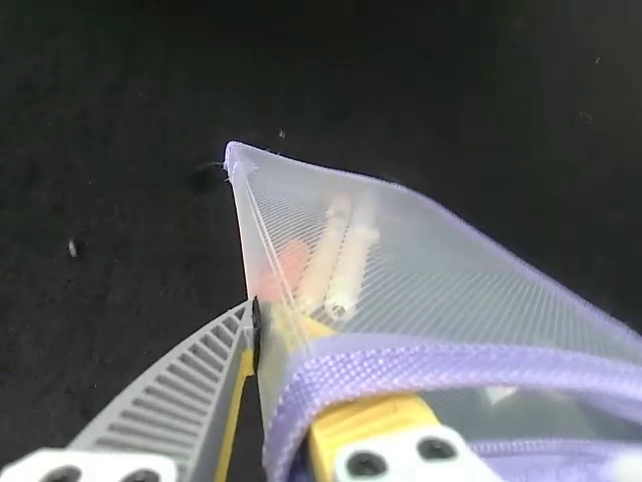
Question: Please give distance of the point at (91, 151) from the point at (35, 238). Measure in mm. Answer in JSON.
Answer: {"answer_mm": 59}

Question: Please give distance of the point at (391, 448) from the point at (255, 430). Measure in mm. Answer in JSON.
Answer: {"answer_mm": 223}

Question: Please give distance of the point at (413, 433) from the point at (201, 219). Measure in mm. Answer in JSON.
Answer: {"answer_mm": 224}

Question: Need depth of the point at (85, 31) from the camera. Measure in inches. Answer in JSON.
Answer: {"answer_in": 10.9}

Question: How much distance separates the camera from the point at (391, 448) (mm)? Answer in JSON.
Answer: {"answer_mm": 73}

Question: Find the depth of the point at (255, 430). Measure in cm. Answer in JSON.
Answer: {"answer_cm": 27.5}

